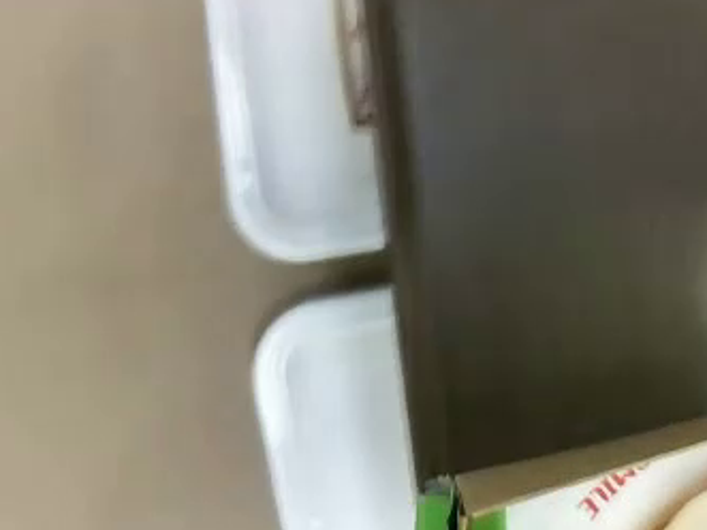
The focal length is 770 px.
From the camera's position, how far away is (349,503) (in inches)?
20.30

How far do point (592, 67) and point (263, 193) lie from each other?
0.236 meters

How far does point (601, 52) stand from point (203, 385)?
1.072 feet

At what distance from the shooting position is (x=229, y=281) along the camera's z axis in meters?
0.492

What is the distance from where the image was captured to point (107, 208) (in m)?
0.474

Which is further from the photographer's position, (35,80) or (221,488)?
(221,488)

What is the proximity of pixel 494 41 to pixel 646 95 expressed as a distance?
70 mm

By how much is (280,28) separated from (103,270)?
0.188m

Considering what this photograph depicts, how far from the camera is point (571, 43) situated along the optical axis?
292 mm

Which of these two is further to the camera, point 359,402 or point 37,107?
point 359,402

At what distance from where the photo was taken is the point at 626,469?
0.495ft

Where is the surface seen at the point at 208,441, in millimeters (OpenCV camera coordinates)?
(-98, 116, 501)

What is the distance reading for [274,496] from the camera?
1.680 feet

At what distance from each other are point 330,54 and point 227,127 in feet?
0.266

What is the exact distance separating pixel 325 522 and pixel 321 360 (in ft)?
0.385

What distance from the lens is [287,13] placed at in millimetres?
470

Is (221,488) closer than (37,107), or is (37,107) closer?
(37,107)

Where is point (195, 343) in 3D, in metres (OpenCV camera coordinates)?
(-0.103, 0.049, 0.493)

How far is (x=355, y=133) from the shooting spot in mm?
485

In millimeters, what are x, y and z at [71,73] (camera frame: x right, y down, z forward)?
(-180, -123, 461)

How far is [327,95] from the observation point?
48.0 cm
